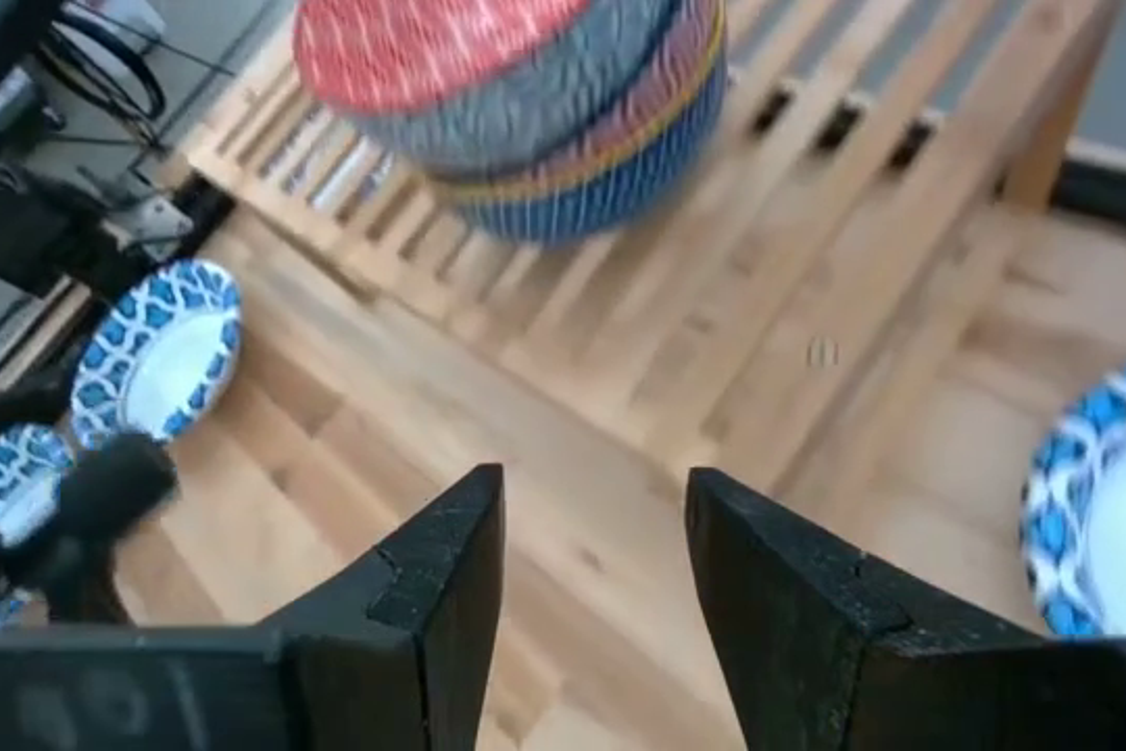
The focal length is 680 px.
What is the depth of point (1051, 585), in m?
0.267
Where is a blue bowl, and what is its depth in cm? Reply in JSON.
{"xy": [553, 217], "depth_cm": 22.7}
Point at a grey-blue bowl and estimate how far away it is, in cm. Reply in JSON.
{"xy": [511, 117], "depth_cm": 18.3}
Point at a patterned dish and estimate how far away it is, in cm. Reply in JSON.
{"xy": [1108, 522], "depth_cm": 29.2}
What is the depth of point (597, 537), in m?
0.396
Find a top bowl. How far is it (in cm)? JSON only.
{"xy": [470, 82], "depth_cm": 17.0}
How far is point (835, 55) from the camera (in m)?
0.259
